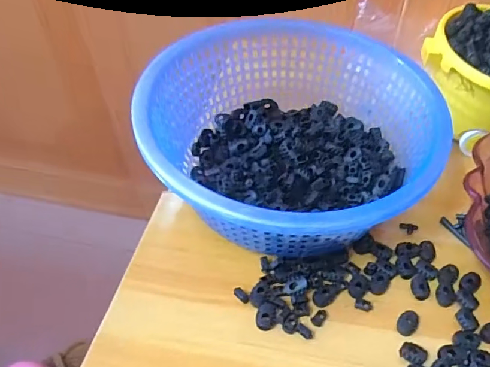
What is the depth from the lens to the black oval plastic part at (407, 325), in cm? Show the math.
Opposite edges: (407, 310), (407, 336)
True span across the line of sight ≈ 2.3 cm
Span in pixels = 336 - 310 = 26 px
Focal length ≈ 450 px
Distance = focal length · true span / span in pixels = 450 · 2.3 / 26 = 39.8 cm
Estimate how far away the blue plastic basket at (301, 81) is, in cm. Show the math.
Opposite edges: (133, 131), (453, 131)
True span across the line of sight ≈ 31.7 cm
Span in pixels = 453 - 133 = 320 px
Distance = focal length · true span / span in pixels = 450 · 31.7 / 320 = 44.6 cm
